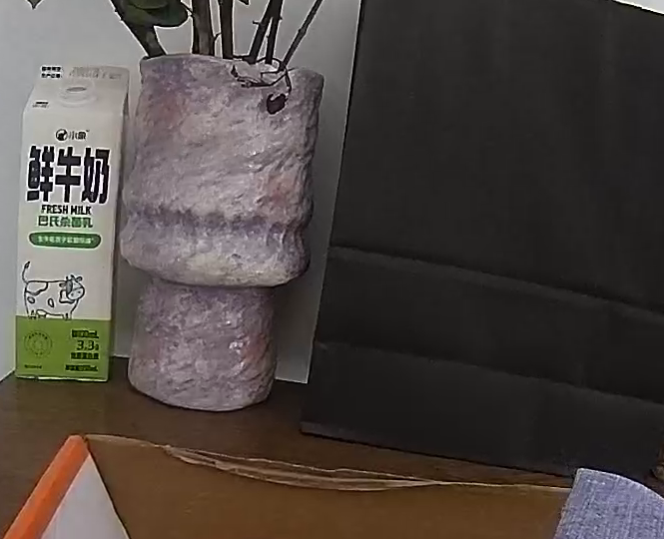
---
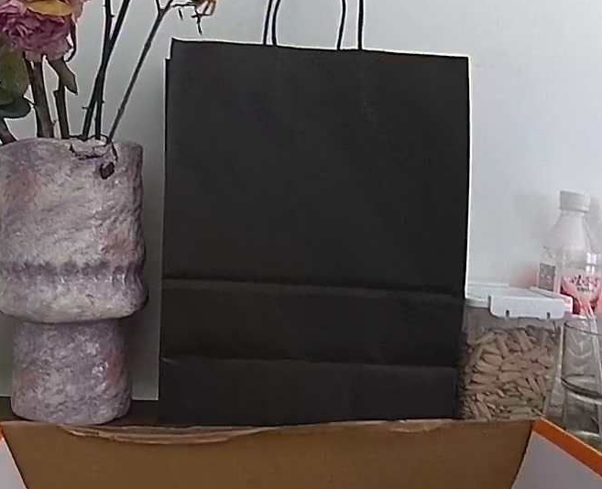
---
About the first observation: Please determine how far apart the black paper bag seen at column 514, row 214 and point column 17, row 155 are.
41.3 cm.
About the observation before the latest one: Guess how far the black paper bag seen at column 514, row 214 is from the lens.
48.3 cm.
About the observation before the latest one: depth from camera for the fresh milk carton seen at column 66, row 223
51.4 cm.
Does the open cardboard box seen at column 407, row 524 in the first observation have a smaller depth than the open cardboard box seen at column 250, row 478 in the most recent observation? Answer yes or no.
Yes.
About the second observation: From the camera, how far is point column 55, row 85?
51.4 cm.
